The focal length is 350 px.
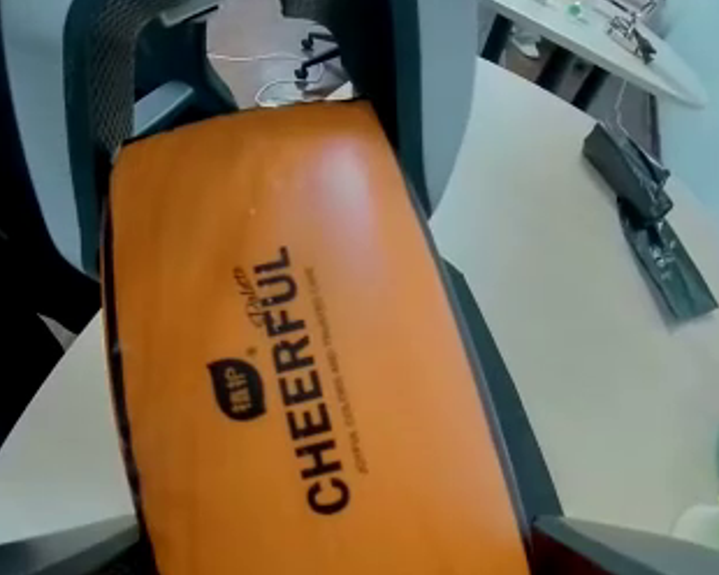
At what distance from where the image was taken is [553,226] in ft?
1.068

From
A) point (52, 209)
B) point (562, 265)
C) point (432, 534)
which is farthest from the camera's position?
point (562, 265)

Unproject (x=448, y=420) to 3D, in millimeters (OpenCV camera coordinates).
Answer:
(18, 26, 64)

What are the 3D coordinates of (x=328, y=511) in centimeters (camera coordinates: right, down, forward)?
(-0.6, 3.9, 5.3)

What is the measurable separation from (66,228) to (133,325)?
46 millimetres

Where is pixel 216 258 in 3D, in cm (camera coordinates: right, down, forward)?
(-3.0, -0.7, 7.1)

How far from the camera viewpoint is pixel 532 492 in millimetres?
185

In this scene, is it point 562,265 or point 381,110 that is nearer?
point 381,110

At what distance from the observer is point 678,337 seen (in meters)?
0.278

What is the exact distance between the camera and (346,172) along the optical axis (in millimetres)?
84

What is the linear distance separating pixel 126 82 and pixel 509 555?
0.179 metres

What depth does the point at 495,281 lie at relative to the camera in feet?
0.931

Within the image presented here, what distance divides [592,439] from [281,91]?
179.8 centimetres

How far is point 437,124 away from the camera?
95 millimetres

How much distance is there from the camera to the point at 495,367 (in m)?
0.230

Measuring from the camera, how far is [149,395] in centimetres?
6.0

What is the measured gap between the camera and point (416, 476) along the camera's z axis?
0.193 feet

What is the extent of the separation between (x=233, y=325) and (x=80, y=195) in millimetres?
62

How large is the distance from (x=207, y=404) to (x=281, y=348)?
0.018 metres

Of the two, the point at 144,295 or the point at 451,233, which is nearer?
the point at 144,295

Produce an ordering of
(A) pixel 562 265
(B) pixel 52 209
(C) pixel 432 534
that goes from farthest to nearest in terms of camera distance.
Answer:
(A) pixel 562 265, (B) pixel 52 209, (C) pixel 432 534

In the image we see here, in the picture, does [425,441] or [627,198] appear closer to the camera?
[425,441]
